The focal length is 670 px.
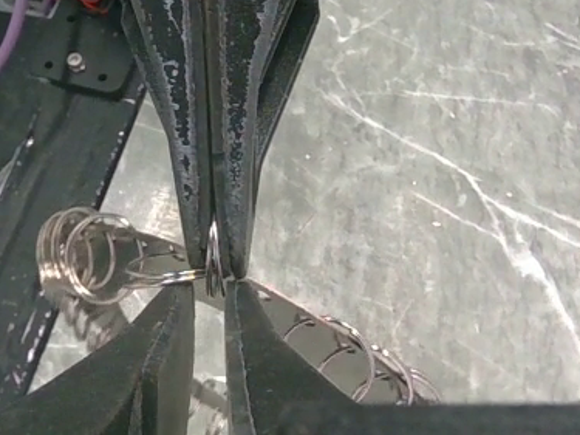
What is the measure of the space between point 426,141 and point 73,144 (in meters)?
0.23

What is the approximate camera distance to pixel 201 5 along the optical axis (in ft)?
0.40

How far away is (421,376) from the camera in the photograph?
0.38 meters

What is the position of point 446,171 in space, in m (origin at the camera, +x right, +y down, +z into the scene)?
(0.097, -0.029, 0.433)

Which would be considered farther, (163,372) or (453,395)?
(453,395)

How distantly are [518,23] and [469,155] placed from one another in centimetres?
11.1

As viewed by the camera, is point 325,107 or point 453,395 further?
point 325,107

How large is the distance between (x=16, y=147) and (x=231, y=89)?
348 millimetres

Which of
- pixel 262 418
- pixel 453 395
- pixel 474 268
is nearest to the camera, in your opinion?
pixel 262 418

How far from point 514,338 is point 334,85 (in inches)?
7.67

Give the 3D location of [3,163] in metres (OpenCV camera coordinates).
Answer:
(-0.188, -0.035, 0.424)

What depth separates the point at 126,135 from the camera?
43.9 centimetres

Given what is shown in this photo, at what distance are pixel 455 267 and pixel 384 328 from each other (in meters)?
0.06

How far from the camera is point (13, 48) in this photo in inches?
17.91

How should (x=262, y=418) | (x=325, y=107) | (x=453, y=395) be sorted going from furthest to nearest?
(x=325, y=107) > (x=453, y=395) > (x=262, y=418)

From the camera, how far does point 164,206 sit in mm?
420

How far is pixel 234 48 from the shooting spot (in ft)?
0.40

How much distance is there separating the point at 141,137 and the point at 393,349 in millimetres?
209

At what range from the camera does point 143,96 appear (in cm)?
45.2

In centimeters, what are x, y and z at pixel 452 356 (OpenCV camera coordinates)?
(9.0, 7.9, 38.9)

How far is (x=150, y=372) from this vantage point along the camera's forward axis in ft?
0.30

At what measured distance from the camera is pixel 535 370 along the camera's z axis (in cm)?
38.7

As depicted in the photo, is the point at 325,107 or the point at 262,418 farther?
the point at 325,107
